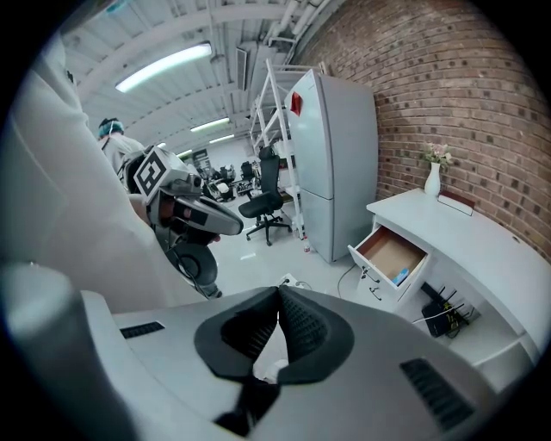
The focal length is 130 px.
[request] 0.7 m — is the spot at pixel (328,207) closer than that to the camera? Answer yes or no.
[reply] no
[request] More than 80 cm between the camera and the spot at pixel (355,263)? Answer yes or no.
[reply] yes
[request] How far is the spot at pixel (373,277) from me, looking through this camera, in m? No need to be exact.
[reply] about 0.51 m
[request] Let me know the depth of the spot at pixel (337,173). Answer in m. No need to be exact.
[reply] about 0.86 m
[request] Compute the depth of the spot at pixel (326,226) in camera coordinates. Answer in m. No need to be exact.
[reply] about 1.09 m
